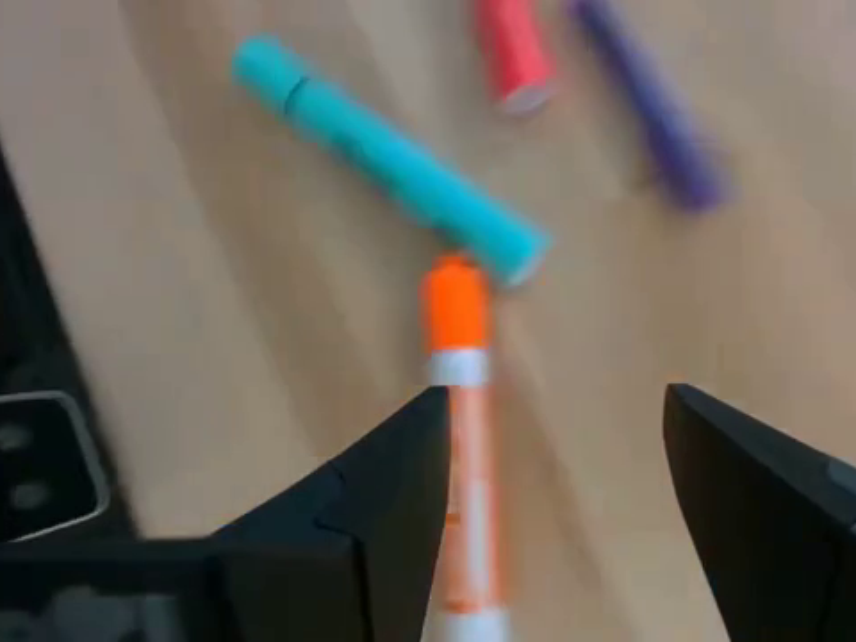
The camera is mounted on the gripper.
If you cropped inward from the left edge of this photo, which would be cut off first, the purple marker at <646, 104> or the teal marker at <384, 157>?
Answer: the teal marker
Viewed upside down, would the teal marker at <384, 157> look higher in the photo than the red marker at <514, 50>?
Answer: yes
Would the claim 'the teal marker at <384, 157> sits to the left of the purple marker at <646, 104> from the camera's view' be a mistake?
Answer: no
